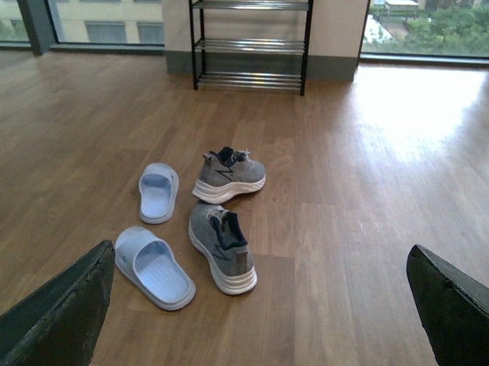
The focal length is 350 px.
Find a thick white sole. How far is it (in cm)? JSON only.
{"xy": [211, 194], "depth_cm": 85.1}
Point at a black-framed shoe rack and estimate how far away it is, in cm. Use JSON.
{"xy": [201, 45], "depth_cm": 164.5}
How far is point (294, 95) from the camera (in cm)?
157.8
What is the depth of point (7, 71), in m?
1.842
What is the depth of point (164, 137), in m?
1.228
